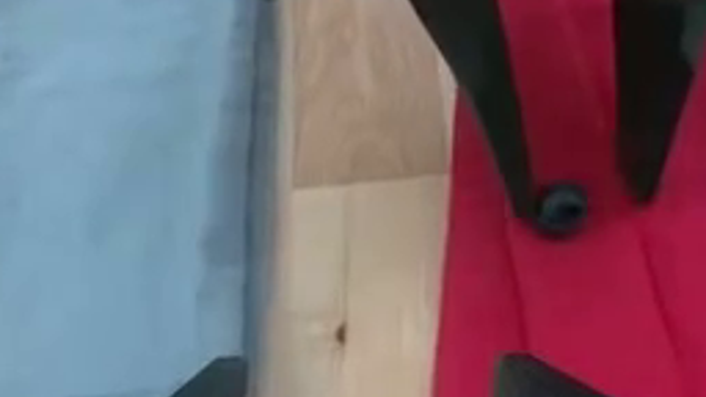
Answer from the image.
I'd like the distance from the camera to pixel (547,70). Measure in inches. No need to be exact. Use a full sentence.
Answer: Looking through the camera, pixel (547,70) is about 11 in away.
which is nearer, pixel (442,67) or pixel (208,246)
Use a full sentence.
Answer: Of pixel (442,67) and pixel (208,246), the shallower in depth is pixel (208,246).
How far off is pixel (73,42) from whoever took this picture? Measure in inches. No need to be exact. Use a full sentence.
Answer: Pixel (73,42) has a depth from the camera of 12 in.
